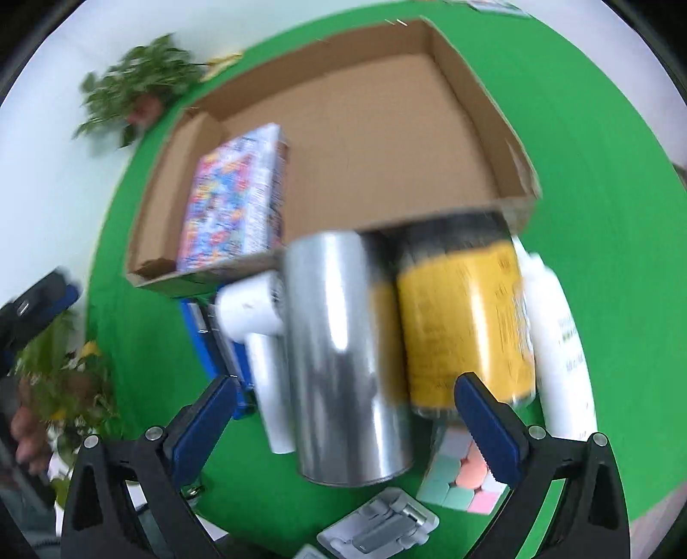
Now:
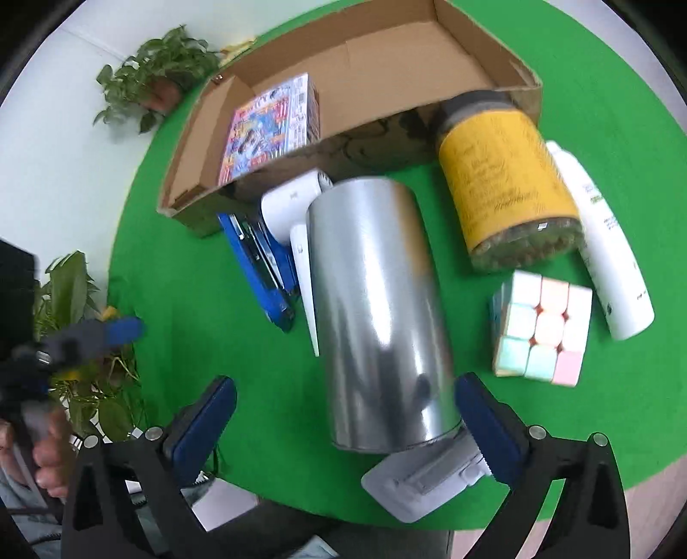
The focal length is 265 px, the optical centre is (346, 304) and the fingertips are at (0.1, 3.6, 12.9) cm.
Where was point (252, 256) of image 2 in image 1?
[210, 352]
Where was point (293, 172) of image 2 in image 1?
[250, 271]
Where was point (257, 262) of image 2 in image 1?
[215, 358]
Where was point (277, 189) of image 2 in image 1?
[233, 288]
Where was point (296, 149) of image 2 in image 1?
[251, 252]
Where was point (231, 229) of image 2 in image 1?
[191, 321]
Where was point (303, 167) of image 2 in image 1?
[259, 268]
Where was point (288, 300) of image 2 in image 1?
[245, 395]
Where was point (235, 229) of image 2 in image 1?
[194, 321]
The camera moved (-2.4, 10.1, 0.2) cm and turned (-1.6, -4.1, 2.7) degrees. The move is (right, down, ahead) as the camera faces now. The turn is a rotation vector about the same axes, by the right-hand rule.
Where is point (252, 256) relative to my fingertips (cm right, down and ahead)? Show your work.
Match in image 1: (210, 352)
Lens distortion: too large to triangulate
Depth ≈ 26.8 cm
Right of the camera ≈ -10.1 cm
Down from the camera ≈ -5.1 cm
From the fingertips = (right, down, depth) − fingertips = (-10.1, -5.1, 26.8) − (0.1, 3.6, 12.9) = (-10.2, -8.7, 13.9) cm
Would the fingertips close on that exact spot? no
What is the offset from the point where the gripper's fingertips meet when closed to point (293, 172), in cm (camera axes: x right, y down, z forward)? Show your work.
Match in image 1: (250, 271)
Lens distortion: too large to triangulate
Depth ≈ 24.9 cm
Right of the camera ≈ -5.5 cm
Down from the camera ≈ -13.8 cm
From the fingertips = (right, down, depth) − fingertips = (-5.5, -13.8, 24.9) − (0.1, 3.6, 12.9) = (-5.6, -17.4, 12.0) cm
Would the fingertips close on that exact spot? no
